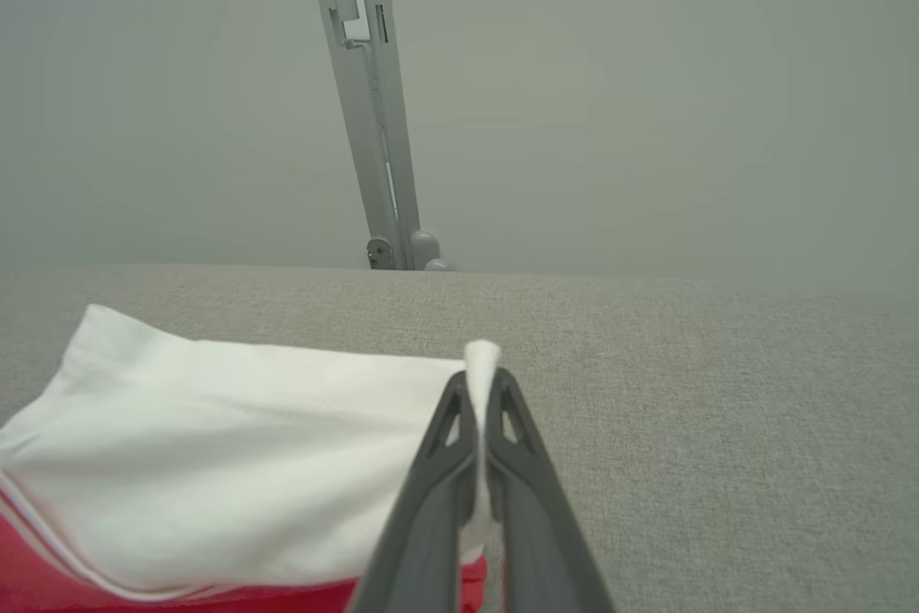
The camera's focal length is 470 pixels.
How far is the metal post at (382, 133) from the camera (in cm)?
56.4
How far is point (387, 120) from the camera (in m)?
0.537
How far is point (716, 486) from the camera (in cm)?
19.9
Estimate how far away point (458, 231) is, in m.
0.617
